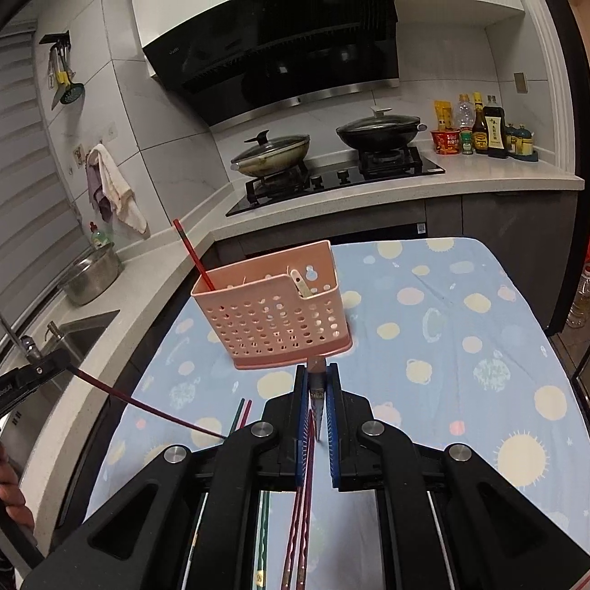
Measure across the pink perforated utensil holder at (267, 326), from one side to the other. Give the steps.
Actual size ≈ 15.9 cm
Opposite edges: (257, 257), (285, 365)
Size in the image = √((285 - 257)² + (365 - 257)²) = 112 px
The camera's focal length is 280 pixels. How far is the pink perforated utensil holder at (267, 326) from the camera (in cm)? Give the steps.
Distance = focal length × actual size / size in the image = 280 × 15.9 / 112 = 39.8 cm
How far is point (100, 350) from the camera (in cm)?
46.0
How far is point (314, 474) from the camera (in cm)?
26.5
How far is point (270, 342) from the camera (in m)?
0.381
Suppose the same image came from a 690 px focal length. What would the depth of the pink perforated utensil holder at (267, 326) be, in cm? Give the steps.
Distance = focal length × actual size / size in the image = 690 × 15.9 / 112 = 98.0 cm
